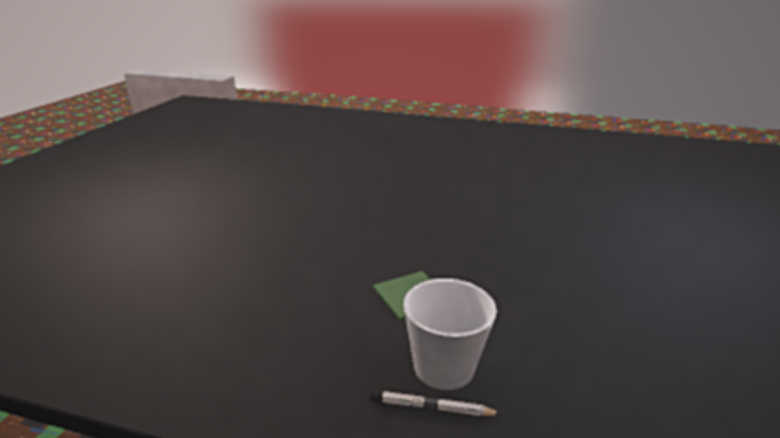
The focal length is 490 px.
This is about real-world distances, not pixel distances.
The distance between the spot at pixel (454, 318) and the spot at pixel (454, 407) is 10.2 cm.
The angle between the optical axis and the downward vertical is 62 deg.
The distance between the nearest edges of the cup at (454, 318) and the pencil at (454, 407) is 1.9 cm.
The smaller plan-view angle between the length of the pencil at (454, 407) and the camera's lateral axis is 9 deg.
